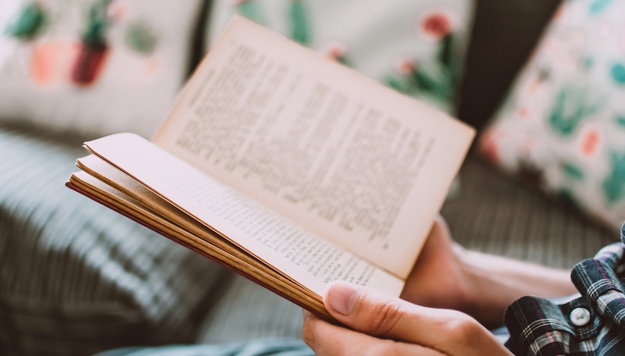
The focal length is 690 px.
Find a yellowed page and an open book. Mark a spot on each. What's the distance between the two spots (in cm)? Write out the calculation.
Yellowed page: at (241, 218), depth ≈ 35.9 cm
Open book: at (286, 169), depth ≈ 40.9 cm
Gap across the image ≈ 3.4 cm
Depth gap = 40.9 - 35.9 = 5.0 cm
Distance = sqrt(gap across the image^2 + depth gap^2) = sqrt(3.4^2 + 5.0^2) = 6.0 cm
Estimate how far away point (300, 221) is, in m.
0.399
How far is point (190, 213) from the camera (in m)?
0.336
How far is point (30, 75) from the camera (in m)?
0.531
